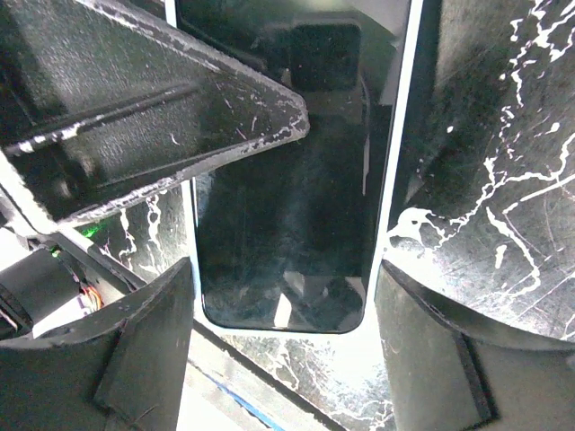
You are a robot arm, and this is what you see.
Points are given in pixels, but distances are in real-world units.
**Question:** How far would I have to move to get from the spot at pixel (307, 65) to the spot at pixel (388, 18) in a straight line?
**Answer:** 2.7 centimeters

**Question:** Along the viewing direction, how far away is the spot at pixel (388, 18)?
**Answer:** 10.3 centimeters

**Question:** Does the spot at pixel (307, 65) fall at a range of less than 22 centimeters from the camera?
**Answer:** yep

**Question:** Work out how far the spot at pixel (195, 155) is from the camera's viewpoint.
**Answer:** 10.7 centimeters

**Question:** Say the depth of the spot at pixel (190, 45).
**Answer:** 9.3 centimeters

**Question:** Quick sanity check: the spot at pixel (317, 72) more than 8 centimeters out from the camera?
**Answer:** yep

